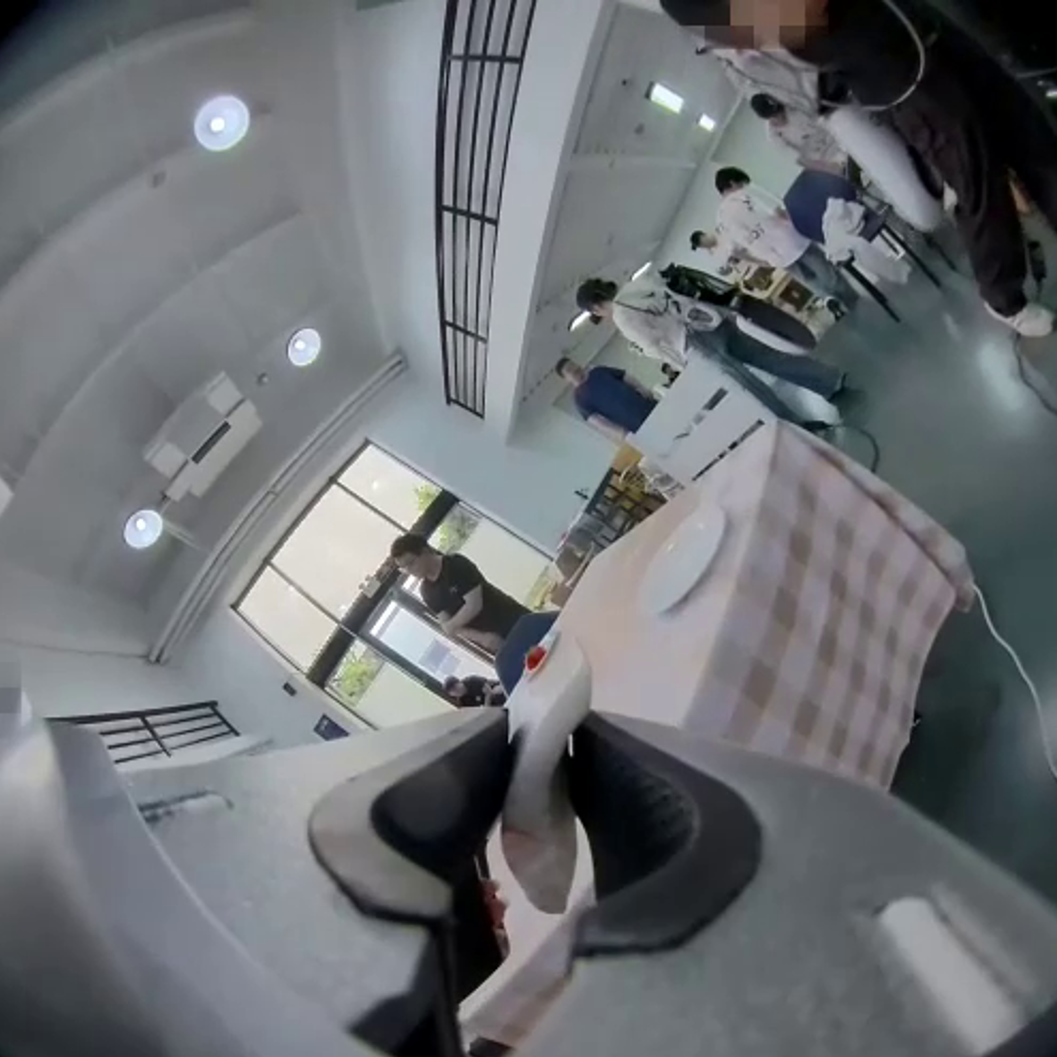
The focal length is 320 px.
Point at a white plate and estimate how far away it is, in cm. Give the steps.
Location: (682, 560)
Edge pixels: (644, 608), (722, 511)
Apparent size = √((722 - 644)² + (608 - 511)²) = 124 px
True size ≈ 13.9 cm
Depth = focal length · true size / apparent size = 320 · 13.9 / 124 = 35.9 cm
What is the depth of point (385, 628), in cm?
397.4
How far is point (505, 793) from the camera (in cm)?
9.0
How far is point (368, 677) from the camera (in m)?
3.796
